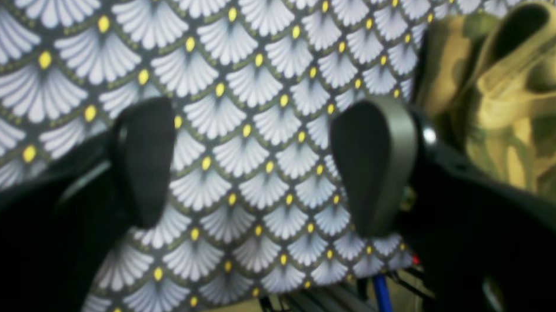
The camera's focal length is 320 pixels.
Could you estimate how far the surface at [344, 211] is from the camera, in m?
=> 0.225
I'd like the distance from the camera to the surface at [248, 234]. Use m.
=> 0.188
please estimate depth for the surface at [213, 115]
Use m.
=> 0.164
Can you tell me whether the surface at [204, 136] or the surface at [428, 254] is closer to the camera?
=> surface at [428, 254]
Which has the lower depth value, the surface at [399, 162] or the surface at [322, 59]?
=> surface at [399, 162]
If you measured straight from the surface at [213, 115] to the surface at [248, 234] with a ruler, what would you get, in m?
=> 0.073
